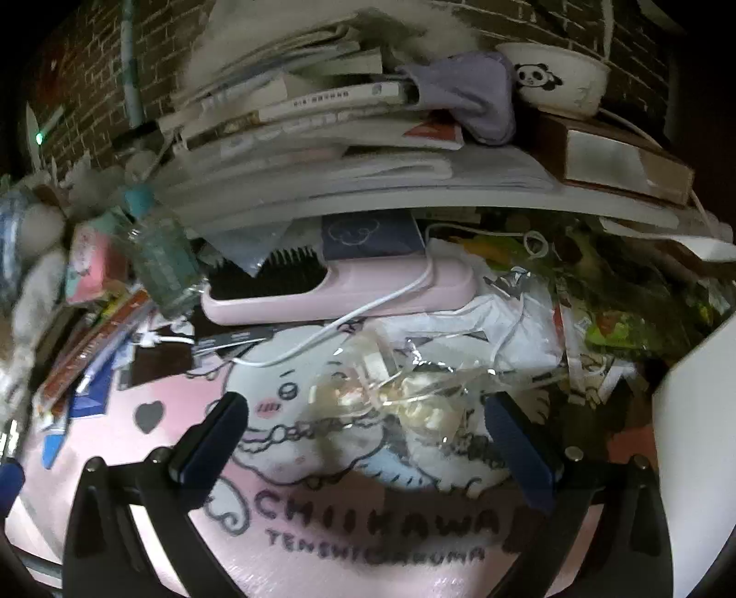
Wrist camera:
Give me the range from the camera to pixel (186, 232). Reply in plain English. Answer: Depth: 0.175 m.
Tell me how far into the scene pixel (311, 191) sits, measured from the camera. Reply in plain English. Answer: The camera is 0.173 m from pixel (311, 191).
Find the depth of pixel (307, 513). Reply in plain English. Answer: Estimated at 0.109 m.
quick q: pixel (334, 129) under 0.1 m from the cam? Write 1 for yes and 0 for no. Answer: 0
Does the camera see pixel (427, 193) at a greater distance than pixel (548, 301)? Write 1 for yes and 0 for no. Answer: 0
